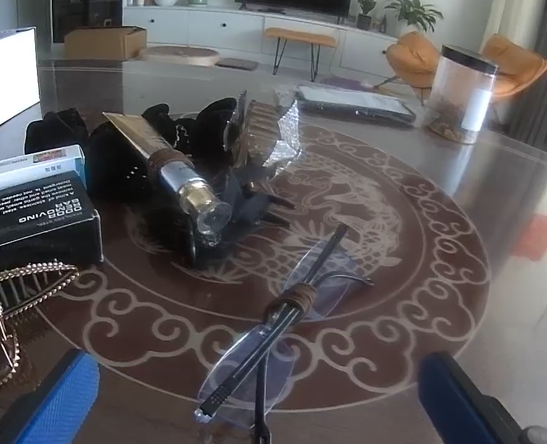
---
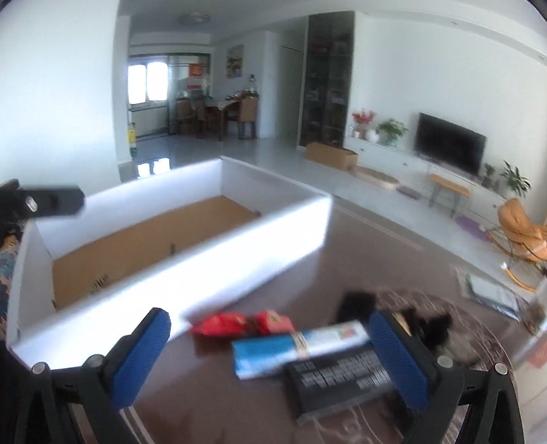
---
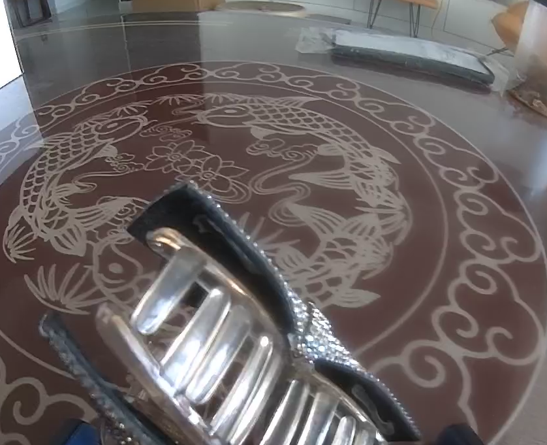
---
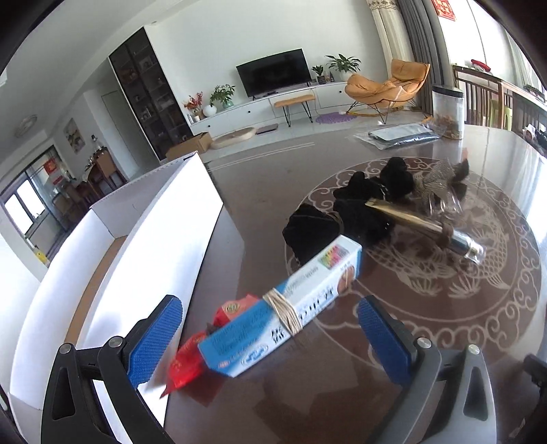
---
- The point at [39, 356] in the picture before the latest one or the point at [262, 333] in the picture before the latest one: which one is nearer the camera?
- The point at [262, 333] in the picture before the latest one.
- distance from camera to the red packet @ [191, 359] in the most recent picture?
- 0.143m.
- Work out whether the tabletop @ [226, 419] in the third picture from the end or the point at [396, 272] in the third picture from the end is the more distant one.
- The point at [396, 272] in the third picture from the end.
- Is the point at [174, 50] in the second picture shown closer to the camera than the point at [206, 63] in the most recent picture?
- No.
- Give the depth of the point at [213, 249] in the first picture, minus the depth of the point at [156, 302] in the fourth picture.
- 0.037m.
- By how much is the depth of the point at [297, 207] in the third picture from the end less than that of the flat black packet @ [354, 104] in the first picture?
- 0.148m.
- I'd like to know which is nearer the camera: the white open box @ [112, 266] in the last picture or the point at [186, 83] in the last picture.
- The white open box @ [112, 266] in the last picture.
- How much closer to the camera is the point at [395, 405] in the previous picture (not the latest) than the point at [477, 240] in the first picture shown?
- 0.188m.
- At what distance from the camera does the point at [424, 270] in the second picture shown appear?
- 0.381m.
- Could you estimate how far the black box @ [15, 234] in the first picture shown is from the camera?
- 0.161m.
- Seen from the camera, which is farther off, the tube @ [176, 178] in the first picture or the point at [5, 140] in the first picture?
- The point at [5, 140] in the first picture.
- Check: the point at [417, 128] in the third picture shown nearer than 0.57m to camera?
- Yes.
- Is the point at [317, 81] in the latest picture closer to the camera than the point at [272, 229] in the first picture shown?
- No.
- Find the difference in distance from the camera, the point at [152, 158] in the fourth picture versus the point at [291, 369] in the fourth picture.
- 3.360m.
